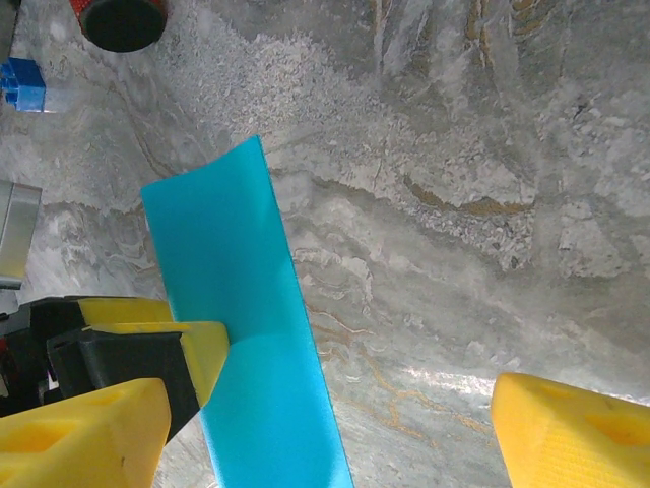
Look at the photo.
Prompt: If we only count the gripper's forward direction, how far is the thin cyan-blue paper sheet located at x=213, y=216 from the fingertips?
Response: approx. 12.2 cm

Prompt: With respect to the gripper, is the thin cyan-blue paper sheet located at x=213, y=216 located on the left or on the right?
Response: left

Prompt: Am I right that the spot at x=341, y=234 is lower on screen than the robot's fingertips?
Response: no

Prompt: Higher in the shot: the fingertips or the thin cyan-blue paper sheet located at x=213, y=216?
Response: the thin cyan-blue paper sheet located at x=213, y=216

